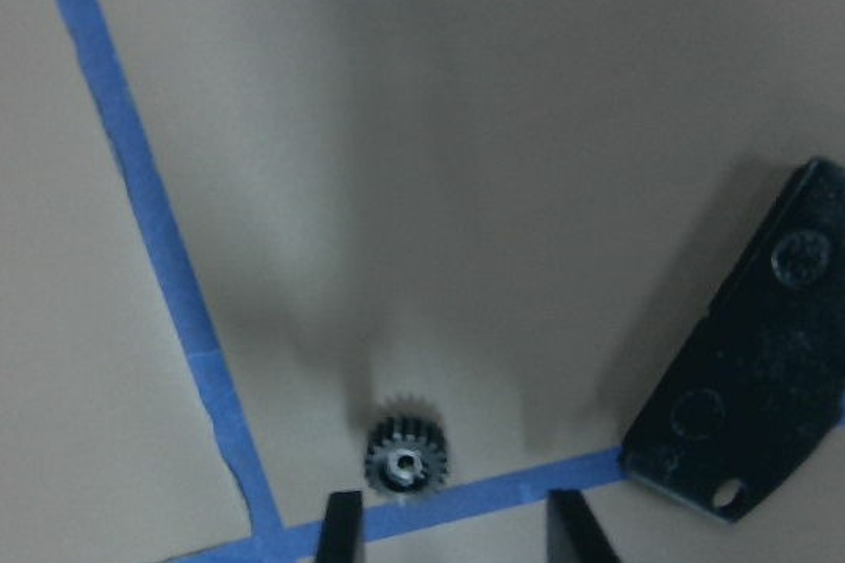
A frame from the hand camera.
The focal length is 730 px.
Q1. Judging by the image, how wide do you think the gear is?
A1. 21 millimetres

